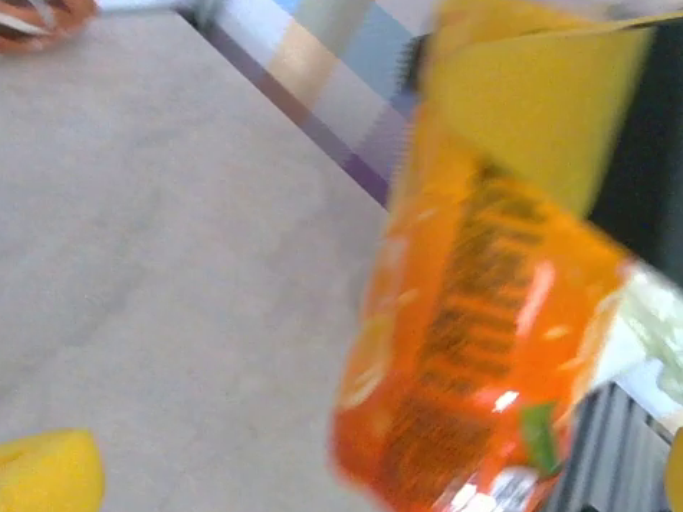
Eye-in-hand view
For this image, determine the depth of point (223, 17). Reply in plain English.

80.4 centimeters, roughly.

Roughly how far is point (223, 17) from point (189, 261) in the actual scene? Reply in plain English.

Somewhere around 46.0 centimeters.

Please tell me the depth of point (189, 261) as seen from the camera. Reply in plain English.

Maybe 49.9 centimeters.

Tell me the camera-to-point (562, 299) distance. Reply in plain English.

I'd estimate 12.6 centimeters.

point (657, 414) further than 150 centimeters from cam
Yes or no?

no

